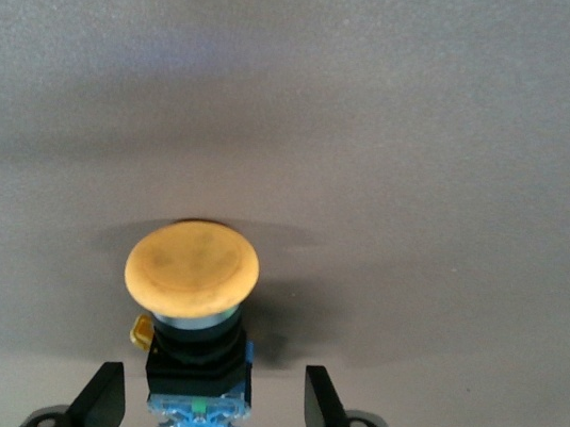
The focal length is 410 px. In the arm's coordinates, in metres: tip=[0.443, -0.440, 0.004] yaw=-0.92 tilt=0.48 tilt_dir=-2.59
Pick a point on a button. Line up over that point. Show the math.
Button: at (193, 301)
Spot straight below the gripper: (213, 397)
Gap right in the image ≈ 0.001 m
Gap up in the image ≈ 0.069 m
Image right, in the arm's axes = (cos(yaw), sin(yaw)) = (cos(-0.92), sin(-0.92)) = (0.606, -0.796)
Image up, in the arm's axes = (-sin(yaw), cos(yaw)) = (0.796, 0.606)
Move = gap right · image right + gap up · image up = 0.001 · (0.606, -0.796) + 0.069 · (0.796, 0.606) = (0.056, 0.041) m
Target = tip + move = (0.443, -0.440) + (0.056, 0.041) = (0.499, -0.399) m
Distance to move = √(0.056² + 0.041²) = 0.069 m
Lined up already (within 0.02 m)? 0.069 ≥ 0.02, so no
